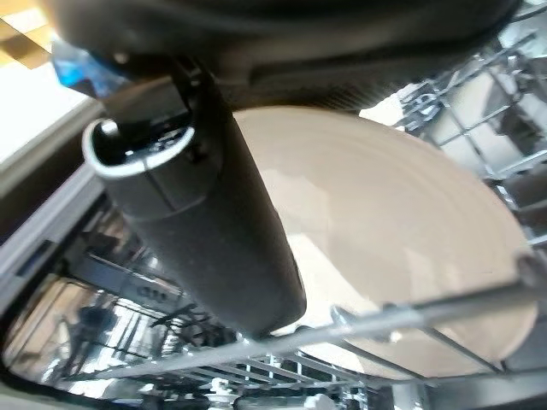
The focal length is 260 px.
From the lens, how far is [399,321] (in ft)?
0.318

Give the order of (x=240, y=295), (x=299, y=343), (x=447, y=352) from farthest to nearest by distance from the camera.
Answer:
1. (x=447, y=352)
2. (x=299, y=343)
3. (x=240, y=295)

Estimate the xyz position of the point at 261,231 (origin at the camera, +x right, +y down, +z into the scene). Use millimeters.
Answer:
(-3, 5, 67)

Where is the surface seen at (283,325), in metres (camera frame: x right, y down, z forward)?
(0.004, 0.042, 0.096)

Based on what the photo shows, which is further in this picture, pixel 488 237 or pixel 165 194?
pixel 488 237

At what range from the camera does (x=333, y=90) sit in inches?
2.44

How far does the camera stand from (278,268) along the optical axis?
0.249 feet

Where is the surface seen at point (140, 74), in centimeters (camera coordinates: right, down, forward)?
(-2.4, -2.5, 4.7)

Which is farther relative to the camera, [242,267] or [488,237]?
[488,237]

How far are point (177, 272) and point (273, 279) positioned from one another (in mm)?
28

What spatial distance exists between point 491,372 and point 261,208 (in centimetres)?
19.2

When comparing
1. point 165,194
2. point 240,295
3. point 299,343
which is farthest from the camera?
point 299,343

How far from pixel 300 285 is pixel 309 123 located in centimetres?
5.9

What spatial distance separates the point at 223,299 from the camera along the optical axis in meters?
0.077

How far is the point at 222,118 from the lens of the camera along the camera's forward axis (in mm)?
52

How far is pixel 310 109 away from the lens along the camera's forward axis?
75mm

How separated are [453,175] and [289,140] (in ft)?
0.257

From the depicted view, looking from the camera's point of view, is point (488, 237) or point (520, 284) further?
point (488, 237)

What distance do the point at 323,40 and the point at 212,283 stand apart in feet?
0.206

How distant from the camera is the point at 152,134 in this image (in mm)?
50

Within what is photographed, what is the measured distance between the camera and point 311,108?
0.073m

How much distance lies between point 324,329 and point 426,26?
104 millimetres

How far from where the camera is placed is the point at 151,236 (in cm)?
6.7
